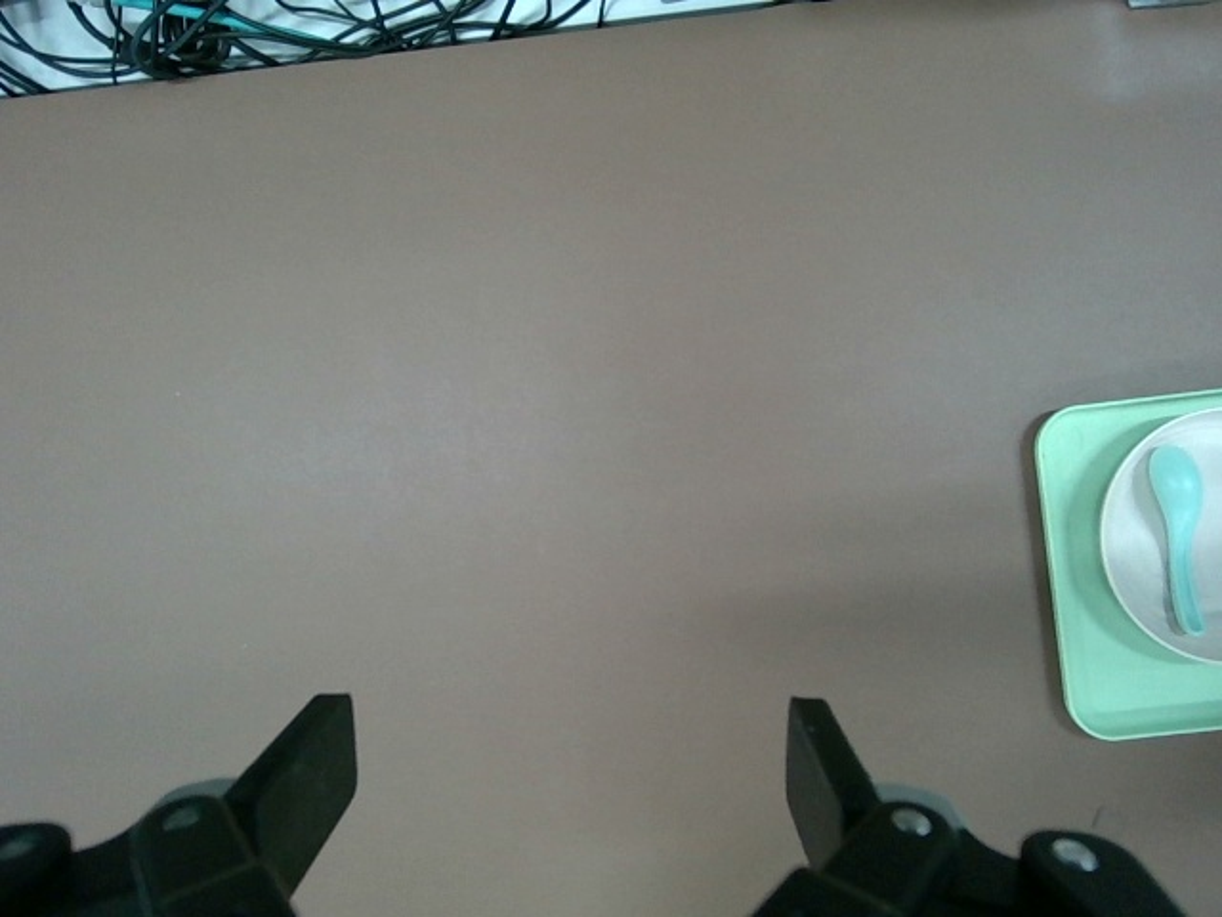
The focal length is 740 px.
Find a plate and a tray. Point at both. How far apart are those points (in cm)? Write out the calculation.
Plate: pixel (1131, 524), depth ~ 57.9 cm
Tray: pixel (1131, 688), depth ~ 58.6 cm
Offset in the image plane ~ 13.2 cm
Depth offset = 58.6 - 57.9 = 0.7 cm
Total distance = sqrt(offset in the image plane**2 + depth offset**2) = sqrt(13.2**2 + 0.7**2) = 13.2 cm
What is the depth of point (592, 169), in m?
0.60
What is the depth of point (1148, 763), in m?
0.59
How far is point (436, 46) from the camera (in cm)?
61.6
